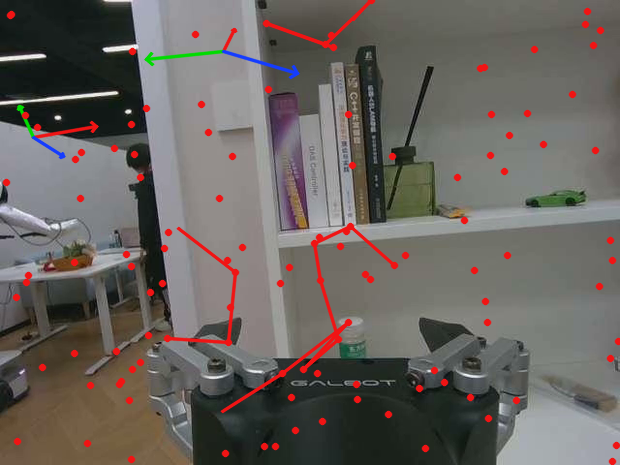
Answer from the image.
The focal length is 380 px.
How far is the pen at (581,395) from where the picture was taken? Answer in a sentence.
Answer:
It's about 64.9 cm away.
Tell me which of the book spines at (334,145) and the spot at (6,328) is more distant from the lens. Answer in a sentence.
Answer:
The farther one is the spot at (6,328).
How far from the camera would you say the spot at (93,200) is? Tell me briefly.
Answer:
Somewhere near 501.3 cm.
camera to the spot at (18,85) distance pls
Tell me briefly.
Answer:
540.1 cm from the camera.
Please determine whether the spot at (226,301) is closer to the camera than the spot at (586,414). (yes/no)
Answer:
No
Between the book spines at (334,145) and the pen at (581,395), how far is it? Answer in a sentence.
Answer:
They're about 59.8 cm apart.
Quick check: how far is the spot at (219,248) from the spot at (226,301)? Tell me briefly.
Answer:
About 11.3 cm apart.
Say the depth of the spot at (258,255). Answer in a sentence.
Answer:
It's roughly 78.2 cm from the lens.
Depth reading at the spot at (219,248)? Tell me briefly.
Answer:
Maybe 78.4 cm.
